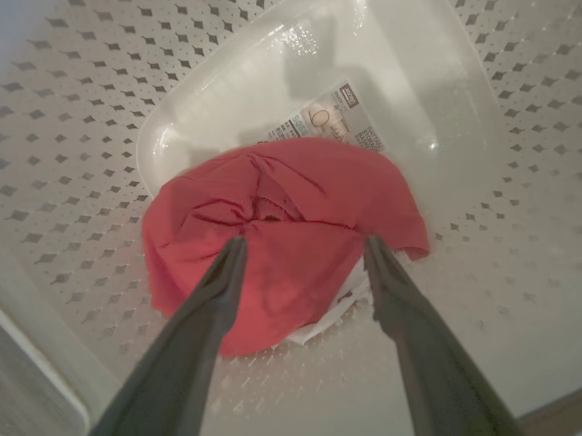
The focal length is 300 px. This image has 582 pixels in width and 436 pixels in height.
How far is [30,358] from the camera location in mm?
158

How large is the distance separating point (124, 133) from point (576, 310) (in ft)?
0.864

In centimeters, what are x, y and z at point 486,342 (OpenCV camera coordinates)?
(9.6, 6.2, 14.0)

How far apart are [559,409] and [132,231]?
262mm

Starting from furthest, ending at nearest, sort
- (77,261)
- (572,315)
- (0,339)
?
(77,261) > (0,339) > (572,315)

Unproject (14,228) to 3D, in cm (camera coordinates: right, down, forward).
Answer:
(-14.8, 0.6, 16.6)

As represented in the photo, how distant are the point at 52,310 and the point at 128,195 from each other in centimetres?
9.1

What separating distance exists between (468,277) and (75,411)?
22.9 centimetres

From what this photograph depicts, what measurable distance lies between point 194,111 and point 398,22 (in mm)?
150

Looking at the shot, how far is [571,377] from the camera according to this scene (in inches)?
4.13

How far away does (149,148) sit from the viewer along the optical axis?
225 millimetres

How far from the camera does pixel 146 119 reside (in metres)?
0.200

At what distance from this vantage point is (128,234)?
0.229 metres

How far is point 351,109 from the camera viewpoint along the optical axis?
0.714 ft

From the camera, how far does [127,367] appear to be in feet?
0.619

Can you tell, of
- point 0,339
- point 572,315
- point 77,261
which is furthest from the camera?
point 77,261

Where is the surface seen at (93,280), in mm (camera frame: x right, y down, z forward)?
(-125, 40, 198)

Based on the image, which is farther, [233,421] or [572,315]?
[233,421]

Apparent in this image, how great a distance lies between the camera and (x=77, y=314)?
0.183 m

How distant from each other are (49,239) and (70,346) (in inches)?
2.46

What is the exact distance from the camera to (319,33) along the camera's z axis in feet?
0.628

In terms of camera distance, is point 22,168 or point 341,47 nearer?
point 22,168

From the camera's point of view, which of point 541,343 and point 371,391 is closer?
point 541,343
